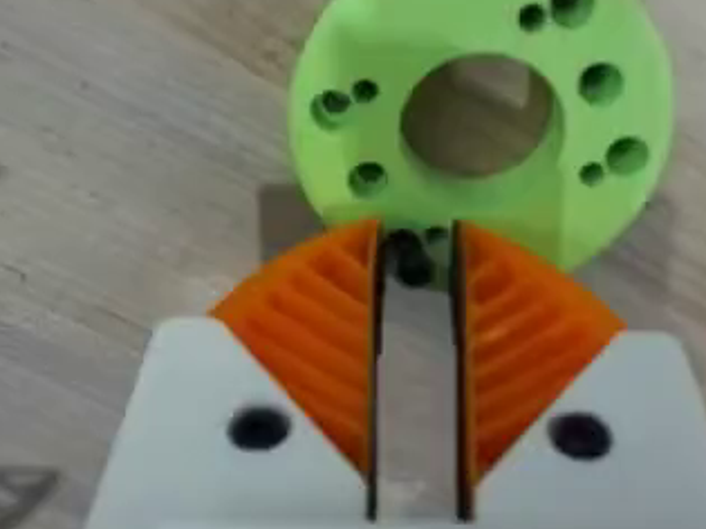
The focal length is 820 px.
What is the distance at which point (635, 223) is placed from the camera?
218 mm

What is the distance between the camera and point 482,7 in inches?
6.88

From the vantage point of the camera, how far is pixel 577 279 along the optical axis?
227mm

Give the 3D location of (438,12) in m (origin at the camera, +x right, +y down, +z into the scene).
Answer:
(0.019, -0.055, 0.176)

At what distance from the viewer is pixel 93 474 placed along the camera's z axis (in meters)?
0.267

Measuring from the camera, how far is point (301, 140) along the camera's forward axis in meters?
0.192

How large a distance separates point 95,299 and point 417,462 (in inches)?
4.25

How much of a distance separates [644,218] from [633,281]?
1.9 cm

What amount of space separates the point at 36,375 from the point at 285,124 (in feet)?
0.360

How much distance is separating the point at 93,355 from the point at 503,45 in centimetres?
14.8

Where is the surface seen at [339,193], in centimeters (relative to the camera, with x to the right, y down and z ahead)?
(-0.3, -1.8, 21.2)

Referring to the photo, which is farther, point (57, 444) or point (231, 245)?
point (57, 444)

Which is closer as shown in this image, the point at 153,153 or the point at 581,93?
the point at 581,93

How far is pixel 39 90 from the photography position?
0.683 ft

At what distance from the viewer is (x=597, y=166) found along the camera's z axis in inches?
7.67

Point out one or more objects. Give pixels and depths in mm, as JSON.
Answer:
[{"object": "small dark screw", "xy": [413, 263], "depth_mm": 211}]

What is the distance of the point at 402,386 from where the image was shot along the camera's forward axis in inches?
9.64

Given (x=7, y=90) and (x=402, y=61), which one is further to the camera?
(x=7, y=90)
